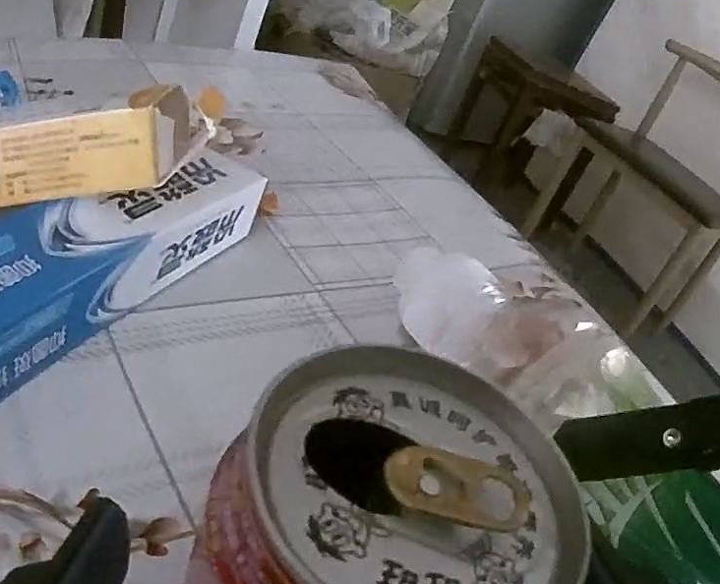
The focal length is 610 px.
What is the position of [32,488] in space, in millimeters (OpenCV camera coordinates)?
(-97, 56, 154)

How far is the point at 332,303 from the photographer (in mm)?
279

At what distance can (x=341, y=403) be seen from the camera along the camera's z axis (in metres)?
0.09

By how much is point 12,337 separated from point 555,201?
1.72 meters

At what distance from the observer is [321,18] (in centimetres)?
150.0

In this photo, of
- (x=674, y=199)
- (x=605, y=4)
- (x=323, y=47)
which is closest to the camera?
(x=674, y=199)

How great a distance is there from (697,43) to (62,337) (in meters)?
1.87

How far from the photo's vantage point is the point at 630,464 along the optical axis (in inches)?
4.52

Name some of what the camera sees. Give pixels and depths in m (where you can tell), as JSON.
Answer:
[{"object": "blue toothpaste box", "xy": [33, 312], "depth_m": 0.168}, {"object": "bottle", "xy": [702, 548]}, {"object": "orange box", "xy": [33, 164], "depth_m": 0.196}, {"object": "wooden chair", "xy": [653, 164], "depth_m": 1.212}, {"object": "red drink can", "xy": [378, 557], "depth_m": 0.074}]

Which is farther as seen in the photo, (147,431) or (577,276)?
(577,276)

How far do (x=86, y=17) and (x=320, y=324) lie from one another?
1183mm

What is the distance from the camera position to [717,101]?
1399mm

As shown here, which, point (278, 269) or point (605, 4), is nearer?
point (278, 269)

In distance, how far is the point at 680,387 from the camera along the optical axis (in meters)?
1.35

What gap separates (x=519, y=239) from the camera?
1.357ft

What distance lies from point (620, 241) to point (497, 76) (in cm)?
60.2

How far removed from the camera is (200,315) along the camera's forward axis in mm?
241

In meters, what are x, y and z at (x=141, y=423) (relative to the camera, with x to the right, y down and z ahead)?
(-0.073, 0.043, 0.189)
